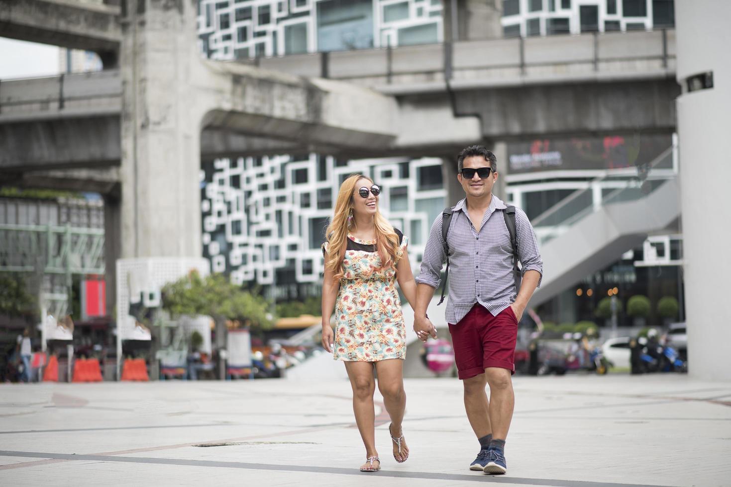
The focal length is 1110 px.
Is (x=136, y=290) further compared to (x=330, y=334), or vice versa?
(x=136, y=290)

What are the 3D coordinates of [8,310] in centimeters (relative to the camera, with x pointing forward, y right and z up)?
(5162, -1662, -311)

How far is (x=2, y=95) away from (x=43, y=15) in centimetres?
348

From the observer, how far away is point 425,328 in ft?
23.8

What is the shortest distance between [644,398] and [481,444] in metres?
9.78

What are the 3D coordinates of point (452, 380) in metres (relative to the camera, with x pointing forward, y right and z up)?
(27.83, 2.17, -3.44)

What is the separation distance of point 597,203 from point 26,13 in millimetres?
20316

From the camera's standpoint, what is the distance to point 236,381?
28.3 m

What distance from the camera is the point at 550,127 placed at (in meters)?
34.4

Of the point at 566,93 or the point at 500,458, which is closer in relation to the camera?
the point at 500,458

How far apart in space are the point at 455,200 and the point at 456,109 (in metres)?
3.96

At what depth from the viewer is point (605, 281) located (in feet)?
255

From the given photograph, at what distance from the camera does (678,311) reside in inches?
2753

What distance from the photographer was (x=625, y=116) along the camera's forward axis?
33.8 meters

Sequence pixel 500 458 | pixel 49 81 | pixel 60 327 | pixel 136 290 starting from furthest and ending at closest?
pixel 49 81 > pixel 136 290 > pixel 60 327 > pixel 500 458

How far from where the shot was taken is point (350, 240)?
755 cm

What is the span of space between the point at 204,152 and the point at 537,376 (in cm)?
1372

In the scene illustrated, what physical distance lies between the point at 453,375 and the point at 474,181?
84.7 feet

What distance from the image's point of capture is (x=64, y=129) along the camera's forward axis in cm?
3762

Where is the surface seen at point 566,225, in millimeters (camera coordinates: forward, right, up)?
(31203, 5654, 497)

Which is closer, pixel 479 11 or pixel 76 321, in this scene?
pixel 479 11

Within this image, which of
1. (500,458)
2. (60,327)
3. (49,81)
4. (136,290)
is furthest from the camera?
(49,81)

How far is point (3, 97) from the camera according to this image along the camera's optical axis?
37.2 m
